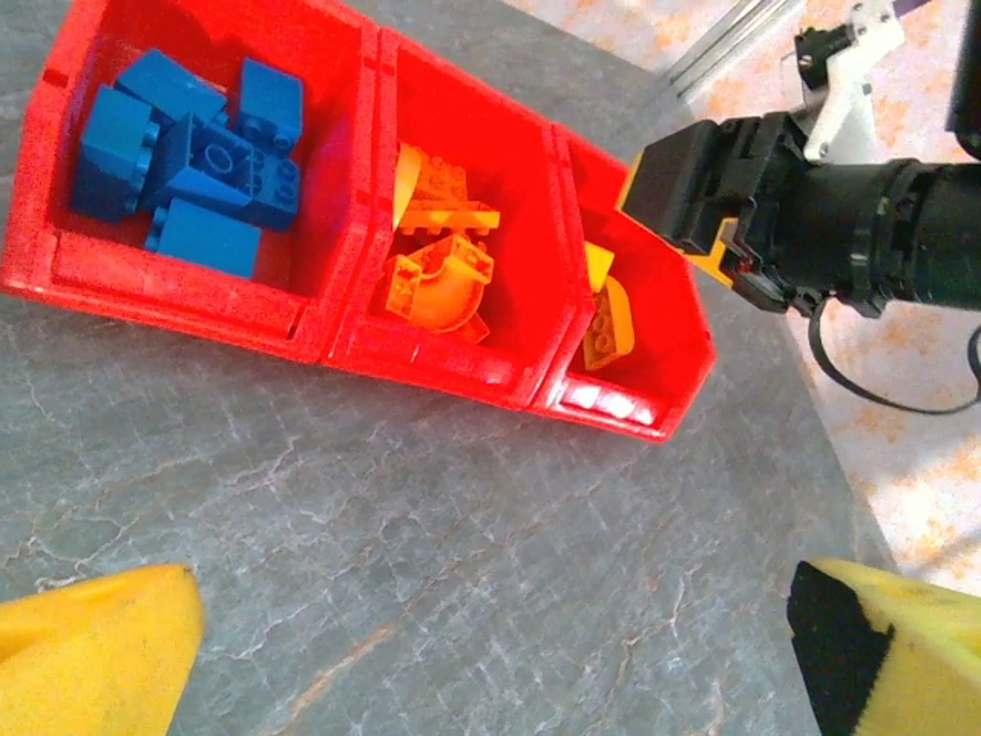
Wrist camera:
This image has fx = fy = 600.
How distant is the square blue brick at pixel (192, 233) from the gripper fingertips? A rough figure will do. 23 cm
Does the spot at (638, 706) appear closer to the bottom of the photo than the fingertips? yes
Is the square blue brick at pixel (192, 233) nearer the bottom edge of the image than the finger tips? no
